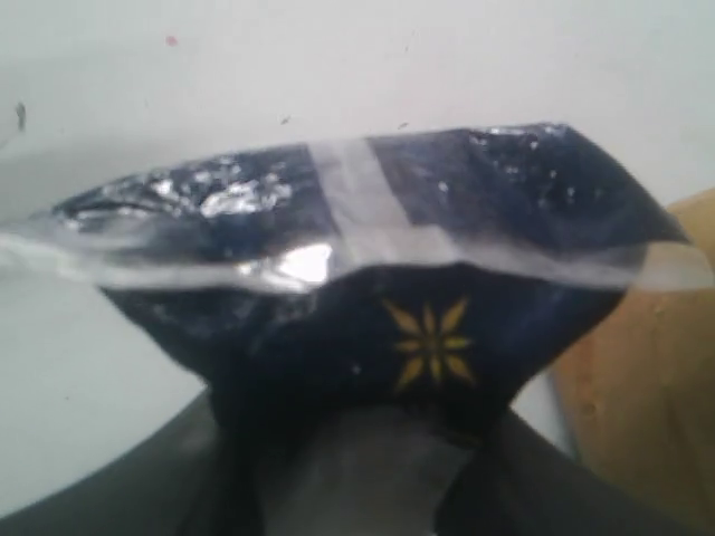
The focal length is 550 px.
> From this vantage point, how far off is point (470, 73)?
40.2 cm
> the depth at point (163, 89)?
37.4 cm
> Point (268, 102) is how far from the camera?
37.9 cm
> Less than 20 cm from the camera: is that where point (387, 32) is?
no
> Distance of point (387, 32) relative to point (226, 84)?
12.4 cm
> Camera-to-point (85, 156) range?
35.3 cm
> From where this photo was taken, how far away is point (226, 84)?
38.0 cm
> Checking: how far is point (288, 74) from my camera right now?
38.7 cm
